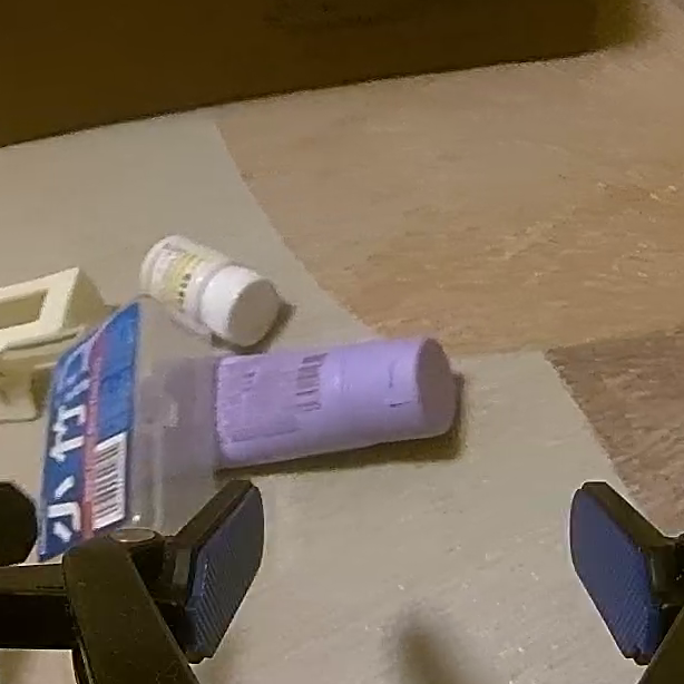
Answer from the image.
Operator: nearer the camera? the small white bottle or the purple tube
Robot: The purple tube.
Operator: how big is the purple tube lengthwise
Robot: About 7.3 cm.
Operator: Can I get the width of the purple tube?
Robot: About 2.9 cm.
